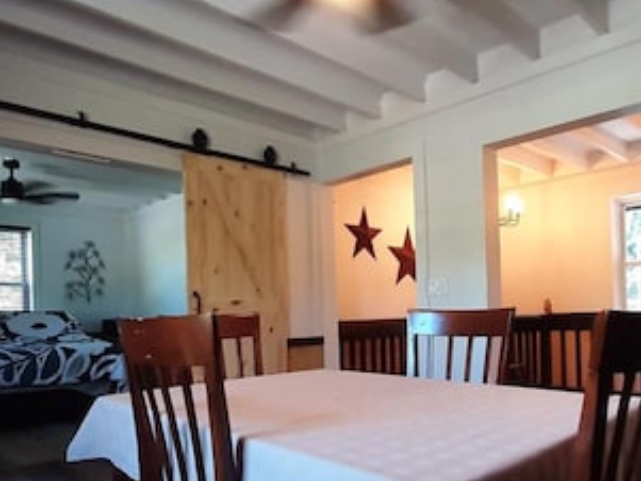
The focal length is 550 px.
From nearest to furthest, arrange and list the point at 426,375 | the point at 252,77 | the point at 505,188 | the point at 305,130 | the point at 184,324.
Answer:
the point at 184,324 → the point at 426,375 → the point at 252,77 → the point at 305,130 → the point at 505,188

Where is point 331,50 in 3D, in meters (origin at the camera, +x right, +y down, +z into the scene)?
(0.08, -1.08, 3.36)

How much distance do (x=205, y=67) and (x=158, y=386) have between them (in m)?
2.80

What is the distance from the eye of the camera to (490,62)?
143 inches

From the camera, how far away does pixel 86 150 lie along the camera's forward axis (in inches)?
144

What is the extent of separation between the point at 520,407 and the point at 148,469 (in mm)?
961

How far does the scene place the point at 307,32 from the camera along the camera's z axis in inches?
127

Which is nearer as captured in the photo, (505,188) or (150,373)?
(150,373)

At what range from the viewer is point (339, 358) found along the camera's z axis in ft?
16.3

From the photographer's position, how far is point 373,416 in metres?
1.33

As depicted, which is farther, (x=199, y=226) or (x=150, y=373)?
(x=199, y=226)

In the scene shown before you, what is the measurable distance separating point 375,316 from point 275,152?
2531 millimetres

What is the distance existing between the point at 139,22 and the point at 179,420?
2246 millimetres

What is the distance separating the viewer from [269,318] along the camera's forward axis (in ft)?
14.3

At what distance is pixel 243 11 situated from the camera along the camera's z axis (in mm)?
2700

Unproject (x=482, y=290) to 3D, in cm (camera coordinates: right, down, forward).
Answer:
(109, 35, 359)

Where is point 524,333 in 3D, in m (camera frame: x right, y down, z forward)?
(2.02, 0.93, 5.22)

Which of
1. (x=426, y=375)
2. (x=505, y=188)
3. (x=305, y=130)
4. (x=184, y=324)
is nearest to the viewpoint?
(x=184, y=324)

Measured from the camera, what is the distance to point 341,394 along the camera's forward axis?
1696 millimetres

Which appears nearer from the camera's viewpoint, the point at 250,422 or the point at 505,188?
the point at 250,422

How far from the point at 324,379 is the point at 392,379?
26 cm

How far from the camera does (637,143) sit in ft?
18.4

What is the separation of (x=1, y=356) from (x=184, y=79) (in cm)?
329
